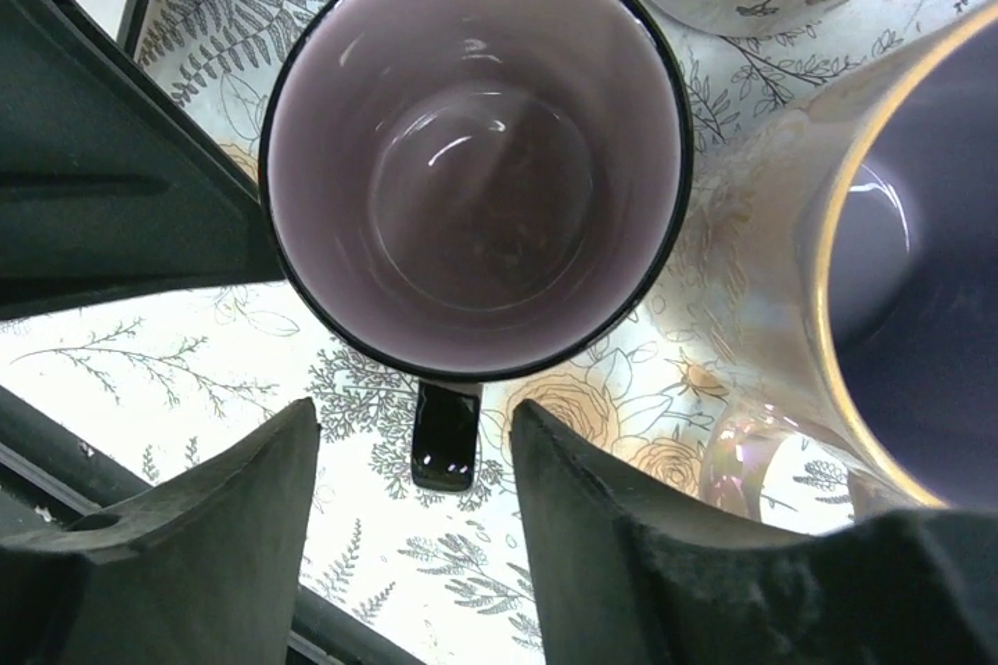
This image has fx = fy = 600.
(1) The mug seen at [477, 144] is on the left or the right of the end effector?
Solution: right
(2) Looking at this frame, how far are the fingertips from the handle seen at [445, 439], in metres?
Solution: 0.013
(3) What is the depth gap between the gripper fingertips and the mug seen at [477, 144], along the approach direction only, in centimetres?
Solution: 8.9
